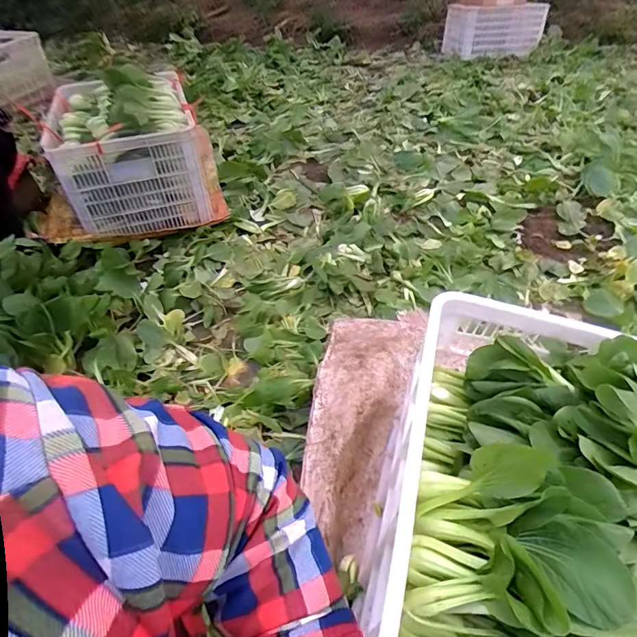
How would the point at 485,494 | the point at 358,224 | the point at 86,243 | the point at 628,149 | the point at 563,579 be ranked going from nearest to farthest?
the point at 563,579 < the point at 485,494 < the point at 86,243 < the point at 358,224 < the point at 628,149

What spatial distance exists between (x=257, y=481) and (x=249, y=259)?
108.3 cm

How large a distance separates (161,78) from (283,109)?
768mm

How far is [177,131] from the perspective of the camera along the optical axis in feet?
3.715

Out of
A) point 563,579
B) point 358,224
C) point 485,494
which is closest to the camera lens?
point 563,579

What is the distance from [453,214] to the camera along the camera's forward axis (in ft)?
4.792

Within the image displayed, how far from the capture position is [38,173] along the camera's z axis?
153.5 cm

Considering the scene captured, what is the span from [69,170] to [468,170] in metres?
1.383

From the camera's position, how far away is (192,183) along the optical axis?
49.26 inches

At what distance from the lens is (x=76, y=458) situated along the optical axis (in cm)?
16.6

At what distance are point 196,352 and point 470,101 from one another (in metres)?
1.961

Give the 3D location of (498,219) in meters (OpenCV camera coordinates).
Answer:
(0.607, -0.333, 1.425)

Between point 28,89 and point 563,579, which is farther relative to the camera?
point 28,89

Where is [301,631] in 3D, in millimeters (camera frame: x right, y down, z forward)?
(-9, 170, 230)

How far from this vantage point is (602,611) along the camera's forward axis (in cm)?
38.3

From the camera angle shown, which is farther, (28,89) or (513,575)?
(28,89)

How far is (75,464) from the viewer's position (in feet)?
0.540

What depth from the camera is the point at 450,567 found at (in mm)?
464

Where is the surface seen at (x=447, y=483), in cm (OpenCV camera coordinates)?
(16.3, 20.7, 53.3)

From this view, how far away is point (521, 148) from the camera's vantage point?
5.892 feet

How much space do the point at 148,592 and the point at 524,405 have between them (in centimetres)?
57.9

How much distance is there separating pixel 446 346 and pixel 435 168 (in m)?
1.135

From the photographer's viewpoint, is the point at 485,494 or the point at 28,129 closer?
the point at 485,494
